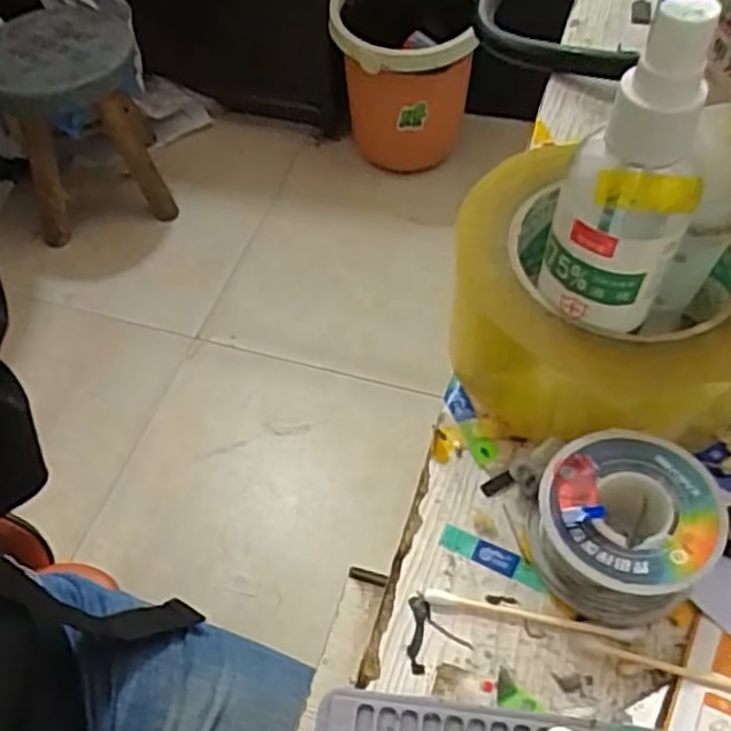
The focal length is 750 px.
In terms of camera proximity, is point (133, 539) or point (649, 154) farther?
point (133, 539)

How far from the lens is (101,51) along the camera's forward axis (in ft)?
4.000

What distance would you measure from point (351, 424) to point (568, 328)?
90.5 cm

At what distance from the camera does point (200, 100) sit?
150.0cm

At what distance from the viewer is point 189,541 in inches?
40.78

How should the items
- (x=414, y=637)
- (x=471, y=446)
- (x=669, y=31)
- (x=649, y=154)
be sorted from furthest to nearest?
(x=471, y=446) > (x=414, y=637) > (x=649, y=154) > (x=669, y=31)

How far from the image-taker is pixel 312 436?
115.2 cm

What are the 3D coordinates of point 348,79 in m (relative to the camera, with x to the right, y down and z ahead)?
(-0.031, -0.506, 1.361)

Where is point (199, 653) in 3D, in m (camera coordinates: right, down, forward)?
(-0.109, 0.188, 0.473)

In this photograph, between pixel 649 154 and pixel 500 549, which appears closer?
pixel 649 154

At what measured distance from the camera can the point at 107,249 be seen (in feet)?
4.686

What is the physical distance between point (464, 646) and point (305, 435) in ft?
3.045

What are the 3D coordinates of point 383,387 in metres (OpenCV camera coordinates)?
(0.028, 0.037, 1.205)

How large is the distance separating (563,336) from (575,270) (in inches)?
0.94

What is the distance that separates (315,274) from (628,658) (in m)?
1.176

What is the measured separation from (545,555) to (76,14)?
1.363 m

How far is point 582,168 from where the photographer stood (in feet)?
0.753

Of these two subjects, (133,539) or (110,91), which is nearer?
(133,539)

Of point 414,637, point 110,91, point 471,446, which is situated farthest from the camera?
point 110,91

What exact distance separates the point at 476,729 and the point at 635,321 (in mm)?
141

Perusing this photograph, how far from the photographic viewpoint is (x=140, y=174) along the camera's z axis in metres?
1.383

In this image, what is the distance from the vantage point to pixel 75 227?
1442mm

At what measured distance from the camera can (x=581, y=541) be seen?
22.4cm
